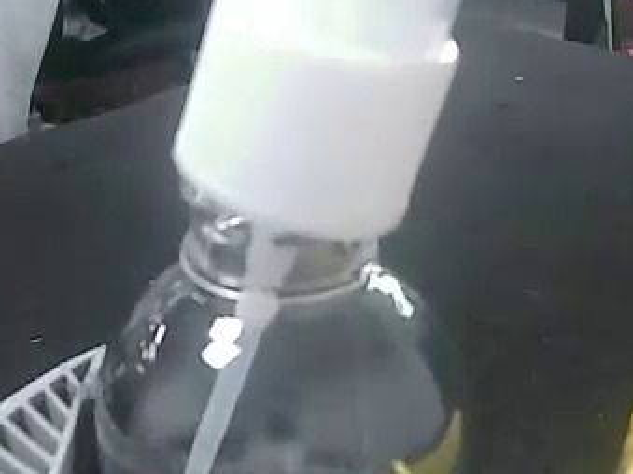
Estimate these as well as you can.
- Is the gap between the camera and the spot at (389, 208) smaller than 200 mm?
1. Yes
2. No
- 1
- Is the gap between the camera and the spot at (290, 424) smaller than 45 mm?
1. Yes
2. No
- 2
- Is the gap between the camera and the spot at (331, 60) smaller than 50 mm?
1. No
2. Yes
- 1
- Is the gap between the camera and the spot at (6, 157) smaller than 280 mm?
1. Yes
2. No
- 2
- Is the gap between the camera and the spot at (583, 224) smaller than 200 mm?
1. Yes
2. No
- 2
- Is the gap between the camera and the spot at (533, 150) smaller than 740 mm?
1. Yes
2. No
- 1
